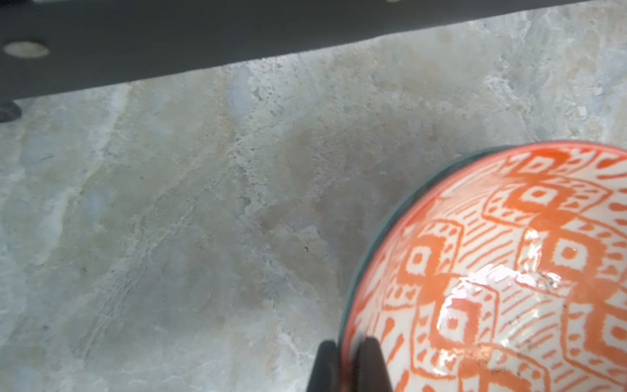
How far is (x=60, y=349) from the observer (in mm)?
141

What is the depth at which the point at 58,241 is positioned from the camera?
0.139 meters

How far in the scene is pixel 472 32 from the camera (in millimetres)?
160

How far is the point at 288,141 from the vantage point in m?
0.149

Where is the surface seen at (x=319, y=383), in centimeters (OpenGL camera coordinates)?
(0.2, -3.7, -8.2)

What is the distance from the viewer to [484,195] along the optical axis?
0.364 ft

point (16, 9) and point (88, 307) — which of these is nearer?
point (16, 9)

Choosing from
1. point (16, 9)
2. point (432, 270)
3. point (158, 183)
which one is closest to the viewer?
point (16, 9)

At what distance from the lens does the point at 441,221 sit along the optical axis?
115 mm

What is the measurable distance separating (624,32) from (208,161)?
227mm

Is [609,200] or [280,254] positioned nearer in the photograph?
[609,200]

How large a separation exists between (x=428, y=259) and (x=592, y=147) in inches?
2.29

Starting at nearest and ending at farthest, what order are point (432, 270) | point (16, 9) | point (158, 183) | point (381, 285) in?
point (16, 9) < point (381, 285) < point (432, 270) < point (158, 183)

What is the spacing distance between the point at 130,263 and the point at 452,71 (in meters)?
0.156

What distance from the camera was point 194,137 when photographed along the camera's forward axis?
0.144 meters

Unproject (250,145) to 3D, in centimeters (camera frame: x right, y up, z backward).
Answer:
(-2.5, 2.0, -14.7)

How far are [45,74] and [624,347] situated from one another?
0.195m

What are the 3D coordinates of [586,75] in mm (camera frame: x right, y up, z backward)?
(145, 60, -170)

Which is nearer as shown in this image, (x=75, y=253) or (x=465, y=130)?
(x=75, y=253)

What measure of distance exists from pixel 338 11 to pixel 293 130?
0.194ft

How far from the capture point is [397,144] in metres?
0.156

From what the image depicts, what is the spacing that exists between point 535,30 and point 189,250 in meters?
0.190

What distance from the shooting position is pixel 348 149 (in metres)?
0.153
